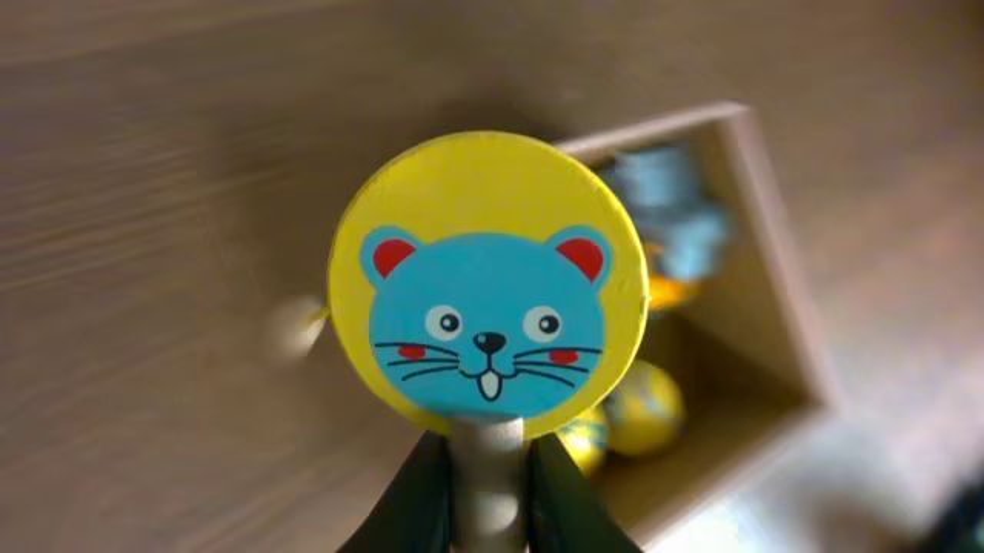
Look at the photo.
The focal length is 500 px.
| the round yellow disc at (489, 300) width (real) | 5 cm |
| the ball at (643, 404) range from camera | 29 cm |
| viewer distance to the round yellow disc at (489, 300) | 8 cm |
